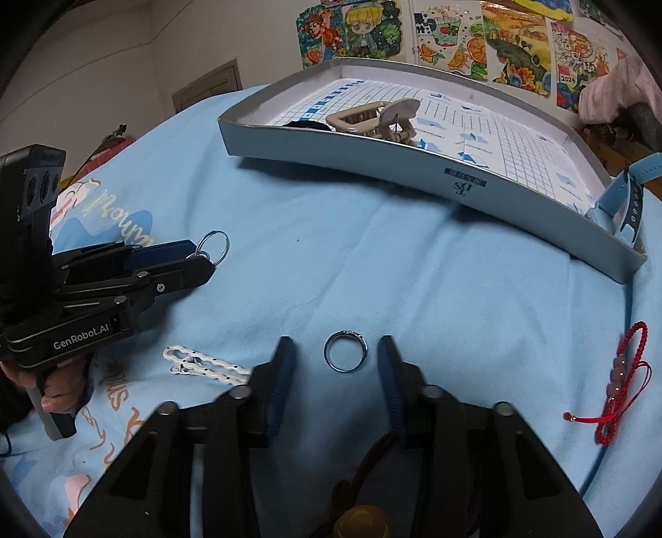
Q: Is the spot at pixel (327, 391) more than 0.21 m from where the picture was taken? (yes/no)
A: No.
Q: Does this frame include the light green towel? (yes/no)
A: No.
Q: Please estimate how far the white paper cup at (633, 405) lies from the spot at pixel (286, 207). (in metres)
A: I can't spot any white paper cup.
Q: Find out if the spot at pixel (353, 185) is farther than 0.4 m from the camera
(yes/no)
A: No.
